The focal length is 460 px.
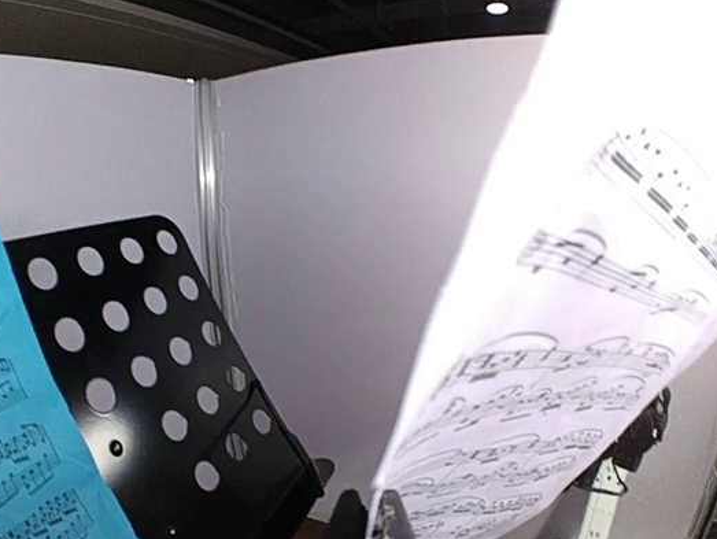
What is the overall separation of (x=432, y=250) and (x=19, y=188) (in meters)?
0.66

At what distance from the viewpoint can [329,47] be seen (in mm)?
3697

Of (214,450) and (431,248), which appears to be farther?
(431,248)

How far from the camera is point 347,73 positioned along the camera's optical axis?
0.76m

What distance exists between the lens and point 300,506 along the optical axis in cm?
33.4

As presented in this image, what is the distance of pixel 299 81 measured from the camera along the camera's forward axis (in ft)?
2.63

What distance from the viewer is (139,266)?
32.4cm

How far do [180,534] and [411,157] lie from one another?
644mm

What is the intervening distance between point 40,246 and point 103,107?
52.5 centimetres

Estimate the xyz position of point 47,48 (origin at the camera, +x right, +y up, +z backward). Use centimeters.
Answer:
(-185.1, 130.9, -210.1)

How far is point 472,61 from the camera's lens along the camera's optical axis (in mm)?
669

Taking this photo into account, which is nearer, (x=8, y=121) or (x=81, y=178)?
(x=8, y=121)

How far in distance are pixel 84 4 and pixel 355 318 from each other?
267.5 cm

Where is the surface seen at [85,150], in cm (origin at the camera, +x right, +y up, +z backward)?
(-43.9, 19.2, -63.8)

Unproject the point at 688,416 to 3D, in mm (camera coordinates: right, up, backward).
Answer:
(554, -246, -612)

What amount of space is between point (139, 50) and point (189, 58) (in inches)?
18.82

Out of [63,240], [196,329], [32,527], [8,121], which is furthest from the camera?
[8,121]

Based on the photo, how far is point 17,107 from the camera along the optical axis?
51.1 centimetres

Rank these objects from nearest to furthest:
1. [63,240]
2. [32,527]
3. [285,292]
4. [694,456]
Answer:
[32,527] → [63,240] → [694,456] → [285,292]

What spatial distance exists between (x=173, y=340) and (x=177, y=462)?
0.305ft

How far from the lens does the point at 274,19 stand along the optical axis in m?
3.28

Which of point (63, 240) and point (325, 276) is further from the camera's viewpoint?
point (325, 276)

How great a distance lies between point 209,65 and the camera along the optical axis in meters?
3.28
